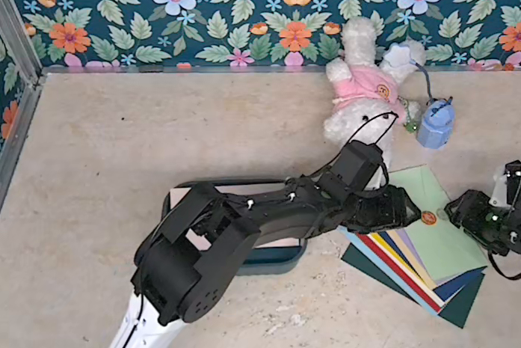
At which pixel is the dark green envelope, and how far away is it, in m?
(457, 313), 0.887 m
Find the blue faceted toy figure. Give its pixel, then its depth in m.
(439, 115), 1.034 m
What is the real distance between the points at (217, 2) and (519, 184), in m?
0.67
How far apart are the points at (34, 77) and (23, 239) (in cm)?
41.9
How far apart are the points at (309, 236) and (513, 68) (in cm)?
76.0
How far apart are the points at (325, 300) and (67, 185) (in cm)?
53.0
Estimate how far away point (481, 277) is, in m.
0.92
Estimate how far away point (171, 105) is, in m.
1.17
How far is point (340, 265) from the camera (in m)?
0.94
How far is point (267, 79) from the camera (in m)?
1.21
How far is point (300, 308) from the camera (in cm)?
89.0
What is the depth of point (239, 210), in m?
0.61
